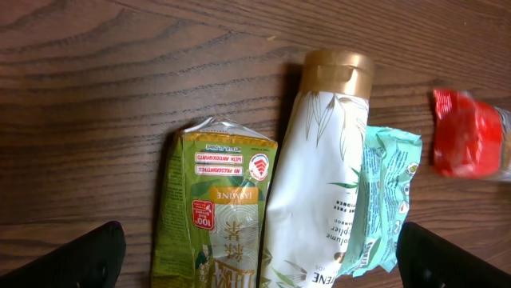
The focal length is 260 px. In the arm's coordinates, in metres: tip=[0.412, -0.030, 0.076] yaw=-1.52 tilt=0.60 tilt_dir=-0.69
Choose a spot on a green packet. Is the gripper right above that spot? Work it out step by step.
Green packet: at (222, 154)
Spot straight below the gripper: (222, 209)
Error right in the image ≈ 0.000 m
Error up in the image ≈ 0.027 m
Image right, in the arm's axes = (cos(yaw), sin(yaw)) = (cos(-1.52), sin(-1.52)) = (0.051, -0.999)
Image up, in the arm's axes = (-sin(yaw), cos(yaw)) = (0.999, 0.051)
Move = error right * image right + error up * image up = 0.000 * (0.051, -0.999) + 0.027 * (0.999, 0.051) = (0.027, 0.001) m
Target = tip + move = (0.412, -0.030) + (0.027, 0.001) = (0.439, -0.029) m
Distance to move = sqrt(0.027^2 + 0.001^2) = 0.027 m
Lined up (within 0.02 m)? 0.027 >= 0.02, so no
